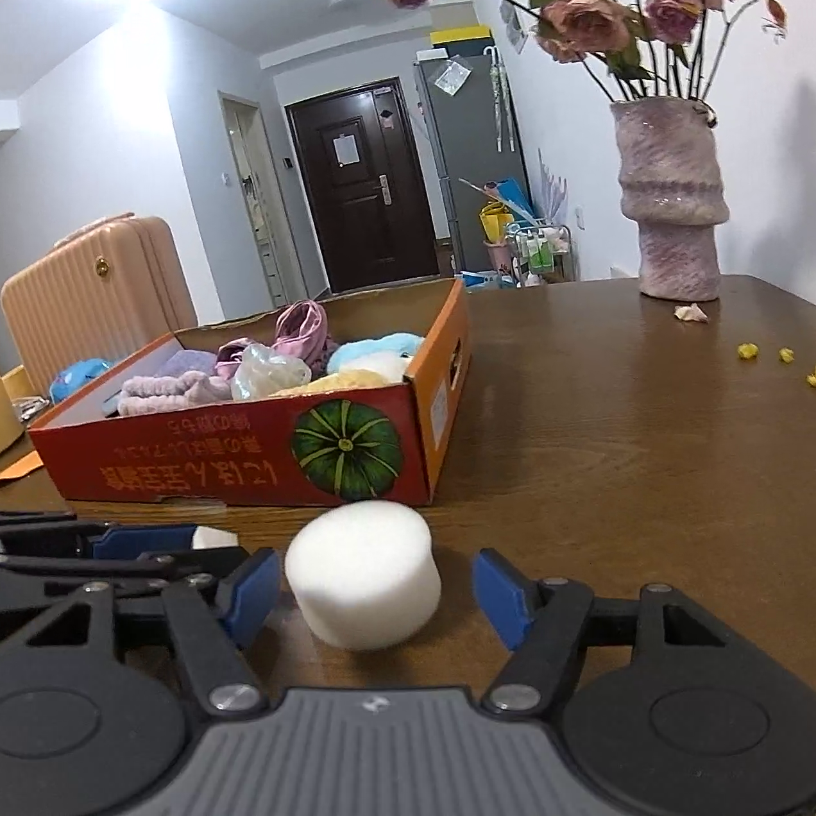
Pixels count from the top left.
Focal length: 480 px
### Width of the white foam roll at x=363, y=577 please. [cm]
around 5.4 cm

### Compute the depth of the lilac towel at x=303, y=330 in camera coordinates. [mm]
around 402 mm

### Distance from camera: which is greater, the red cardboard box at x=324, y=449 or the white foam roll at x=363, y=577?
the red cardboard box

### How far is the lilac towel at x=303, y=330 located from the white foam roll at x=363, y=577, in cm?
around 28.4 cm

